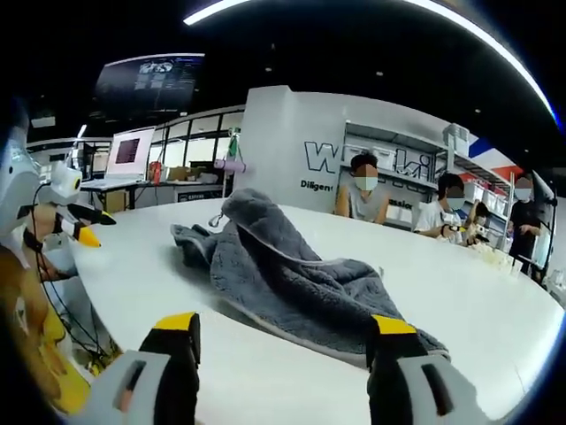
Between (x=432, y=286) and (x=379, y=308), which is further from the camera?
(x=432, y=286)

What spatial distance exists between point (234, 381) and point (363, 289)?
9.46 inches

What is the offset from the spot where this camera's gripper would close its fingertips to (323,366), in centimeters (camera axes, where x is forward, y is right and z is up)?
(2.3, 2.8, -8.7)

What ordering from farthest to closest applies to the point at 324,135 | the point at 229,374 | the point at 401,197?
the point at 324,135
the point at 401,197
the point at 229,374

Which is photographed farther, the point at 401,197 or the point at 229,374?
the point at 401,197

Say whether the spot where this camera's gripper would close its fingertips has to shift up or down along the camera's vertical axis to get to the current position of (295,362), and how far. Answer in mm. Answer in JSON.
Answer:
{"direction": "down", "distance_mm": 82}

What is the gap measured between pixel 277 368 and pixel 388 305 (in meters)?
0.199

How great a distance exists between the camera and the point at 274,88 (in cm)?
303.5

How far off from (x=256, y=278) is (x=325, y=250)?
0.297 m

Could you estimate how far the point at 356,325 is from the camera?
0.180 m

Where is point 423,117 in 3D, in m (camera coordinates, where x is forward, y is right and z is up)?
(2.434, 2.750, 2.190)

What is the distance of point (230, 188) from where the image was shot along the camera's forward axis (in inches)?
135.73

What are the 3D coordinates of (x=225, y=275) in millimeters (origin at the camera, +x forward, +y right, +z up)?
(230, -77, -63)

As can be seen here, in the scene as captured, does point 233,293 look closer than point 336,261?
Yes

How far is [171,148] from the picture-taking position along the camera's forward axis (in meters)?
4.241

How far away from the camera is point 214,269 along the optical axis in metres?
0.232

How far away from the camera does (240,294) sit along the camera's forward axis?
0.221m

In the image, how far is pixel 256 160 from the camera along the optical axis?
3406 millimetres

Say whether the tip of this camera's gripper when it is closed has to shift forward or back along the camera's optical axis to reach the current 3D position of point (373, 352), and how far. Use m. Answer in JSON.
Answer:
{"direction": "back", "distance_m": 0.058}

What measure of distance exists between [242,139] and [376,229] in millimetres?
3331

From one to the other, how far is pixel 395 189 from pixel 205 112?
4.622m

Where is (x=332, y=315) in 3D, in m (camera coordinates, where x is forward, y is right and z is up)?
(0.200, 0.057, -0.105)

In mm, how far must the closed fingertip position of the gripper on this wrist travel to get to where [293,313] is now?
102

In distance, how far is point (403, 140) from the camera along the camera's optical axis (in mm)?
2295

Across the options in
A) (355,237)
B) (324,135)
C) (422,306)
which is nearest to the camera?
(422,306)

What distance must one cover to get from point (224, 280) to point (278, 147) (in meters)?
3.414

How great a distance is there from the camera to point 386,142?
261.5 cm
